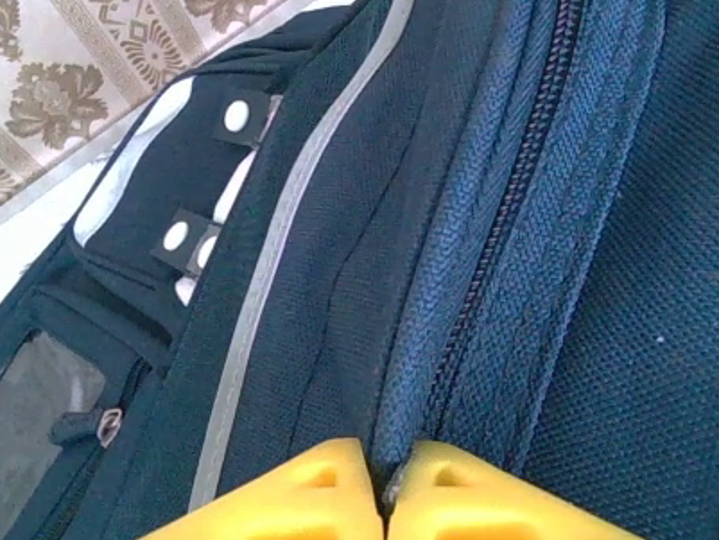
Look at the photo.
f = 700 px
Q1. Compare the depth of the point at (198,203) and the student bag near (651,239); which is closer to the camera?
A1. the student bag near (651,239)

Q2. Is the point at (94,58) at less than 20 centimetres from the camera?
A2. no

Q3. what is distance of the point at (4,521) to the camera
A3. roughly 31.2 centimetres

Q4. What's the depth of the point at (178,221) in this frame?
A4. roughly 34.8 centimetres

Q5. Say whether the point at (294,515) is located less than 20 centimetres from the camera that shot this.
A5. yes

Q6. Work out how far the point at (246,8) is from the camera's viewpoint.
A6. roughly 49.4 centimetres

